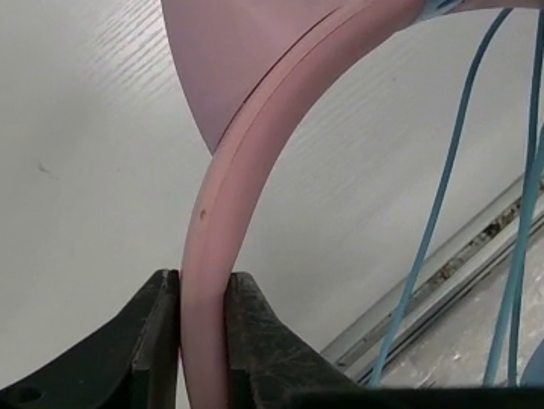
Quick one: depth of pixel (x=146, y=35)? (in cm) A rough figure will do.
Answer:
Around 35 centimetres
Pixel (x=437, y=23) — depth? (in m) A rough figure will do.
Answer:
Around 0.36 metres
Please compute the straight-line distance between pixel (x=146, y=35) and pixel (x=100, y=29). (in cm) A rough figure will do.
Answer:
Around 3 centimetres
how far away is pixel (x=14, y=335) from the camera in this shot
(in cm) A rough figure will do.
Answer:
Around 34 centimetres
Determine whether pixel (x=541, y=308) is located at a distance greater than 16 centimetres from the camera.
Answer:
Yep
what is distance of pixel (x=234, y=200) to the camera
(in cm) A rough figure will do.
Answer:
Around 13 centimetres
